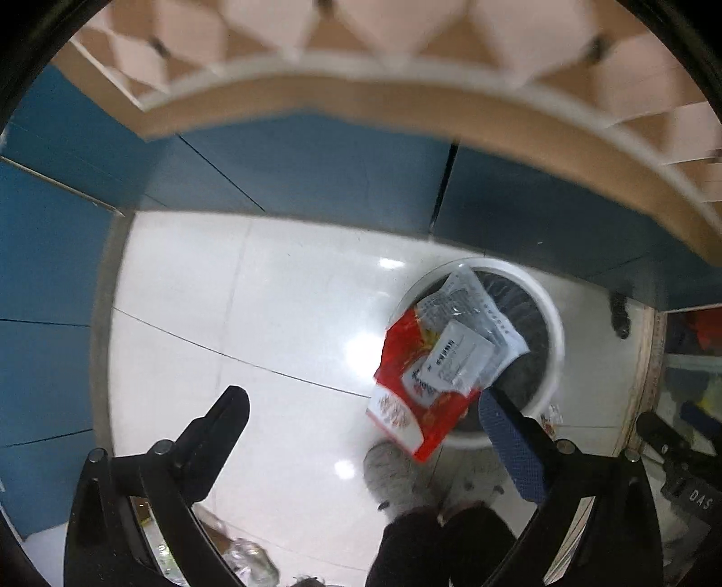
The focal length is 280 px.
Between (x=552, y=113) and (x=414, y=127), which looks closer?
(x=552, y=113)

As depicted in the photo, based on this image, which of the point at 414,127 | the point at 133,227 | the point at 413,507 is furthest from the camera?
the point at 133,227

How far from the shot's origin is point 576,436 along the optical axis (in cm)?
47.3

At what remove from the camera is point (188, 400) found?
24.04 inches

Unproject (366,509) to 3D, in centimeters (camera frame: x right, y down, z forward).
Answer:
(1.0, 48.8, 53.1)

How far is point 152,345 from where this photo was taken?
0.644 metres

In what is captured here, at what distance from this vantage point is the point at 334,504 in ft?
1.766

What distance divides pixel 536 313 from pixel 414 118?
0.973 ft

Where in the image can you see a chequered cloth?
(361,45)

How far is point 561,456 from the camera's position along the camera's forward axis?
6.3cm

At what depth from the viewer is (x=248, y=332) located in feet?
1.991

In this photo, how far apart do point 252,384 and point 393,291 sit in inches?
15.24

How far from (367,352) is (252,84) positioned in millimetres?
515

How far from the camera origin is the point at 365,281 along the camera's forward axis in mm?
589

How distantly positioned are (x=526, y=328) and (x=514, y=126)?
0.286 m

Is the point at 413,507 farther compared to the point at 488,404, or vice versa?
the point at 413,507

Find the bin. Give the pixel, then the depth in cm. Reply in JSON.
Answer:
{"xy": [555, 325], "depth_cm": 29.9}

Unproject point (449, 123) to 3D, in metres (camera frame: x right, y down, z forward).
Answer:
(0.053, -0.112, 0.137)

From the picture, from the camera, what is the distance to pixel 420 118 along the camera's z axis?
0.140 m
